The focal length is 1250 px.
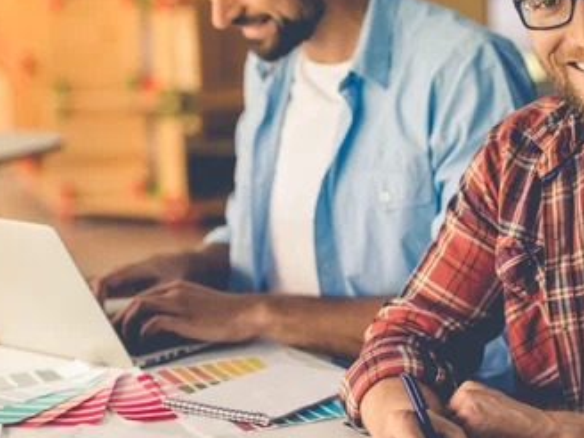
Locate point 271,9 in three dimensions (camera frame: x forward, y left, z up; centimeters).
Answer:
(212, 3, 35)

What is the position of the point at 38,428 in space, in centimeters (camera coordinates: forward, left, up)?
(149, 29, -24)

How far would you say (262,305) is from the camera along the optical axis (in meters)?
1.79

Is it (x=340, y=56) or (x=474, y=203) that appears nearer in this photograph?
(x=474, y=203)

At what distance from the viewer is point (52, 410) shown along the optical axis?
1.53 metres

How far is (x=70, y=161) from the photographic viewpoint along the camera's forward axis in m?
5.54

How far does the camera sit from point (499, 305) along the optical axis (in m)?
1.58

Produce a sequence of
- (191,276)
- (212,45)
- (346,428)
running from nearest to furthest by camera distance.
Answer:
(346,428) → (191,276) → (212,45)

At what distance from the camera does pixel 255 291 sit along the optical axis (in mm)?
2224

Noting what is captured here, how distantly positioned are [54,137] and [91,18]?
174cm

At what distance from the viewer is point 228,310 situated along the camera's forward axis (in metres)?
1.78

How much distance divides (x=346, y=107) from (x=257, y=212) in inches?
10.8

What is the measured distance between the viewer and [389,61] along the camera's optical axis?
6.77 ft

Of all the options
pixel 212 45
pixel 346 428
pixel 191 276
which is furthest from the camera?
pixel 212 45

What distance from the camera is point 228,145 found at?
5.32 m

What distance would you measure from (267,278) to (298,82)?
0.36m

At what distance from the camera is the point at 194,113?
5.22 metres

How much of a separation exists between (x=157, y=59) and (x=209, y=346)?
3585mm

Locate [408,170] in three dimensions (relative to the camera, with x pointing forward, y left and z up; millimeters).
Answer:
(1999, -186, 78)

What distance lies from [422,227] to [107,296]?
514mm

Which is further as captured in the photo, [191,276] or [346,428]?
[191,276]

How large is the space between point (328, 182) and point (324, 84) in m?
0.22

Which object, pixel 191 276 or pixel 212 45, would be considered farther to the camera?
pixel 212 45
